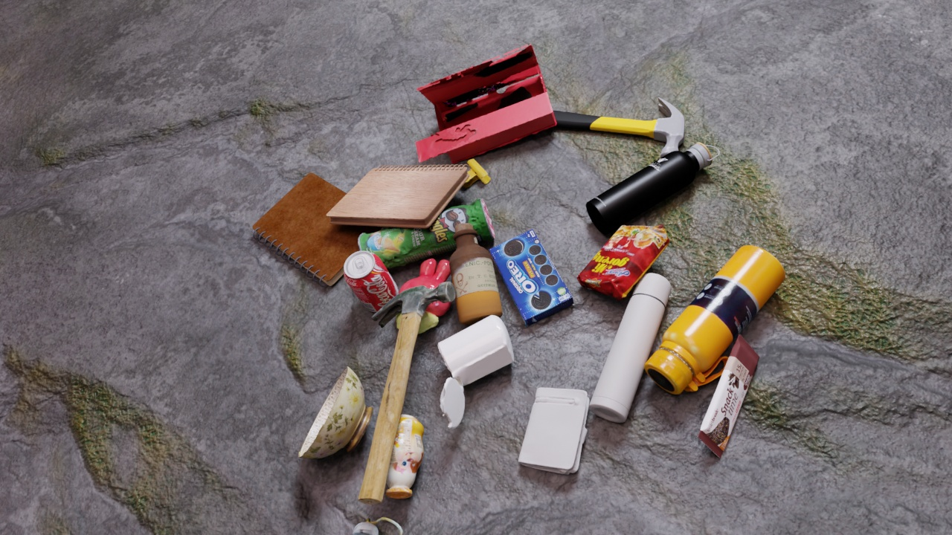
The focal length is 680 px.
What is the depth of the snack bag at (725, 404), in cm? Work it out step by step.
Opposite edges: (749, 345), (708, 448)
Actual size across the view ≈ 14.6 cm
Apparent size = √((749 − 708)² + (448 − 345)²) = 111 px
Depth = focal length × actual size / apparent size = 680 × 14.6 / 111 = 89.4 cm
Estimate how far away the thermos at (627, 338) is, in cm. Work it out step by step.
Opposite edges: (659, 274), (605, 419)
Actual size across the view ≈ 22.0 cm
Apparent size = √((659 − 605)² + (419 − 274)²) = 155 px
Depth = focal length × actual size / apparent size = 680 × 22.0 / 155 = 96.5 cm
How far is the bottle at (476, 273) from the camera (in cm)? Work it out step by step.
Opposite edges: (463, 223), (481, 319)
Actual size across the view ≈ 15.2 cm
Apparent size = √((481 − 463)² + (319 − 223)²) = 98 px
Depth = focal length × actual size / apparent size = 680 × 15.2 / 98 = 105.5 cm
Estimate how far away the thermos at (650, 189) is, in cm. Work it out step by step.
Opposite edges: (595, 225), (716, 149)
Actual size across the view ≈ 23.1 cm
Apparent size = √((716 − 595)² + (225 − 149)²) = 143 px
Depth = focal length × actual size / apparent size = 680 × 23.1 / 143 = 109.8 cm
